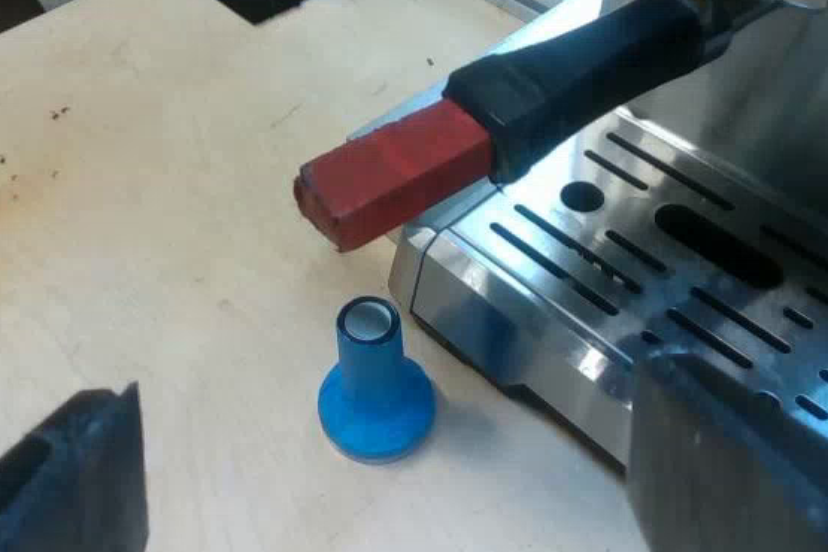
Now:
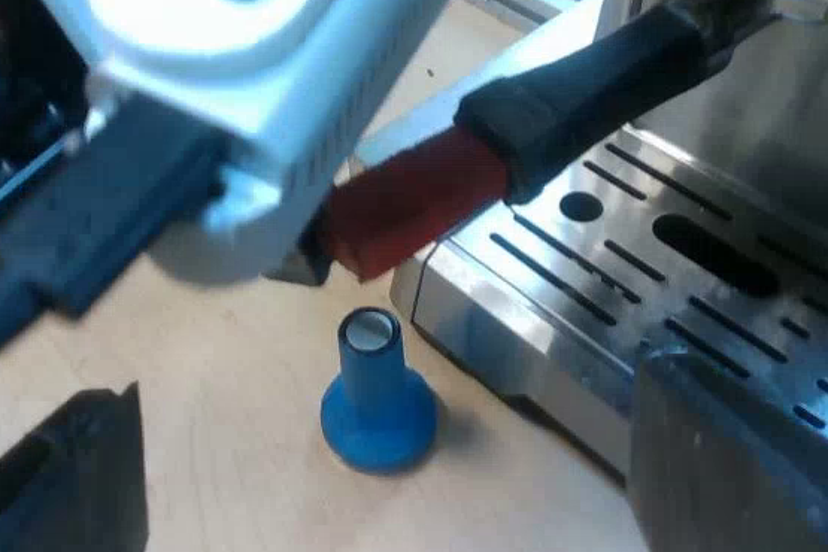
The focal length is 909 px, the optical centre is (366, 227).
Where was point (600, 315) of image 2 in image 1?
[600, 305]
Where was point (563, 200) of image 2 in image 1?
[563, 190]
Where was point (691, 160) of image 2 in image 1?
[693, 150]
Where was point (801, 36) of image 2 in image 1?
[805, 24]
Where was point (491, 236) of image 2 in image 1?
[491, 225]
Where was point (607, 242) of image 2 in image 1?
[609, 232]
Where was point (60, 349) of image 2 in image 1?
[54, 337]
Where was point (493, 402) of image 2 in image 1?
[491, 392]
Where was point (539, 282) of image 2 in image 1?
[538, 272]
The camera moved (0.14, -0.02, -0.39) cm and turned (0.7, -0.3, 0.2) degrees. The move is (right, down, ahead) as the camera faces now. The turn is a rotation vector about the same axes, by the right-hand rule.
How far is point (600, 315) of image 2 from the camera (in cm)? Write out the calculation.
In image 1: (600, 305)
Lens distortion: small
With the camera's turn undone = (600, 305) rotated by (-0.7, 0.3, -0.2) degrees = (606, 315)
Shift in x = 606 - 600 = 6 px, too small to triangulate
Depth: about 37.3 cm
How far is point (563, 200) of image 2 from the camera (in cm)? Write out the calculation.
In image 1: (563, 190)
Lens distortion: small
With the camera's turn undone = (563, 190) rotated by (-0.7, 0.3, -0.2) degrees = (568, 200)
Shift in x = 568 - 563 = 5 px, too small to triangulate
Depth: about 41.2 cm
